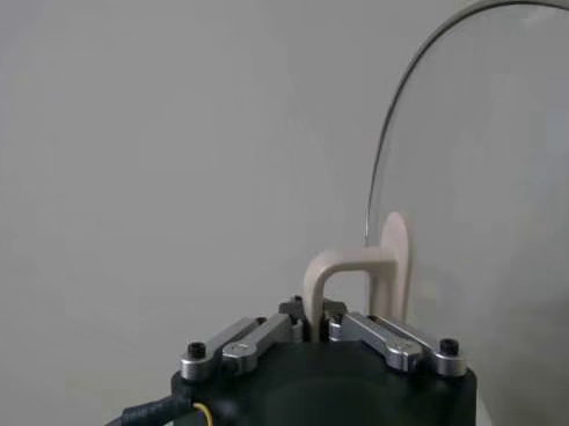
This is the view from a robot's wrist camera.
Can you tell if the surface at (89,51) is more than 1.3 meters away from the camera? no
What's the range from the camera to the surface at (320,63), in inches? around 22 inches
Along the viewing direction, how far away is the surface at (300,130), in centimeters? around 58 centimeters
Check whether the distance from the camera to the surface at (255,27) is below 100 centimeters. yes
